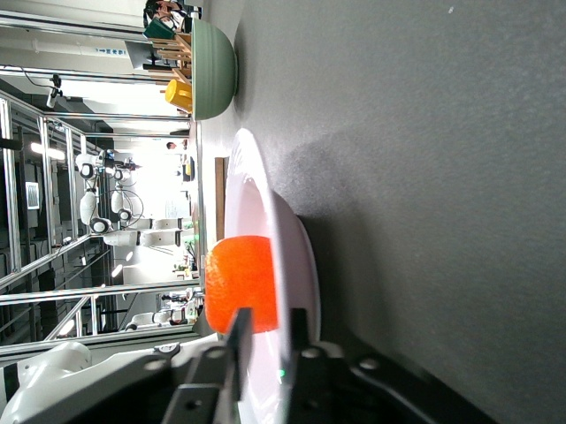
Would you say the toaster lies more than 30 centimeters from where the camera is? I can't answer that: there isn't a toaster in the photo.
